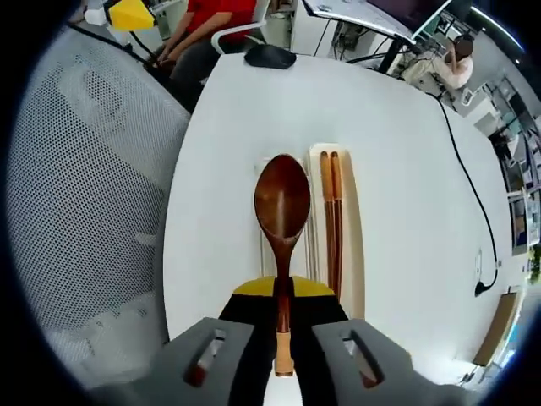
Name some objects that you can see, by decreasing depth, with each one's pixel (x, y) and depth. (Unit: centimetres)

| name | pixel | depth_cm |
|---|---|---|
| black computer mouse | [265, 55] | 25.5 |
| wooden chopstick | [335, 159] | 20.7 |
| wooden chopstick | [327, 187] | 20.0 |

